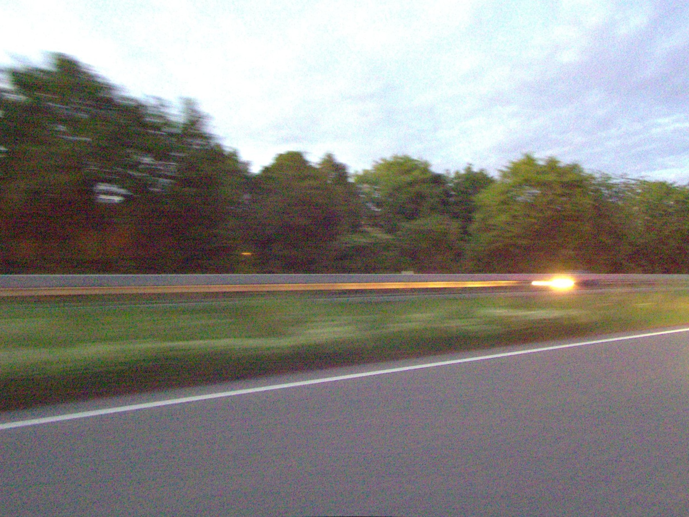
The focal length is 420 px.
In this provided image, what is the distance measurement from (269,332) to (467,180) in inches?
1822

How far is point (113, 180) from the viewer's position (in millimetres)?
17104

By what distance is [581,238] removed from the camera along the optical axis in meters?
34.0

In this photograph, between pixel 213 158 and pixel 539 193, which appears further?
pixel 539 193

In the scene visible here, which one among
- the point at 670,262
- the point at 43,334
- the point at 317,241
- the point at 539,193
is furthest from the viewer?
the point at 670,262

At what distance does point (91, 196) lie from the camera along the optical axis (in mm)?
16936

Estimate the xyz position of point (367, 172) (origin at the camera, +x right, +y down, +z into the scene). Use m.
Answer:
(2.83, -10.01, 51.68)

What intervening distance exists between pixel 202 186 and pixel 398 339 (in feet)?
49.6

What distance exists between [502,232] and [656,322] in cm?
2169

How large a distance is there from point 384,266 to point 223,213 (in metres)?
10.3

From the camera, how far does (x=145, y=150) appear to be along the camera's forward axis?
17.9m

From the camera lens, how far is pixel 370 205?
44944 millimetres

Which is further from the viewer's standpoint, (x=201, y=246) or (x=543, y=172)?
(x=543, y=172)

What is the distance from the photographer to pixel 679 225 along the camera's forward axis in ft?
128

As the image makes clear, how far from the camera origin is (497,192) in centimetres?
3071

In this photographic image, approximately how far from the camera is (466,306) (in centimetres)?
897

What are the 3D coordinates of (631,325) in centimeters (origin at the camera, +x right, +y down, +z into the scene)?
(656, 146, 946)

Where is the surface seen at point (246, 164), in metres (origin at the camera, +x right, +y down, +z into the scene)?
(-8.53, -7.87, 37.47)

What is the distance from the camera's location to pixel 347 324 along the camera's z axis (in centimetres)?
683

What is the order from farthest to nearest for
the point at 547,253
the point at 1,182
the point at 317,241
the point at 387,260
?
the point at 547,253 → the point at 387,260 → the point at 317,241 → the point at 1,182

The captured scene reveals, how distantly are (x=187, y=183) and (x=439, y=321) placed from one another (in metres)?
15.0

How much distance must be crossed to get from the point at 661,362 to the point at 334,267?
59.4 ft

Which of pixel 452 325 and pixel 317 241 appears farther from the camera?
pixel 317 241
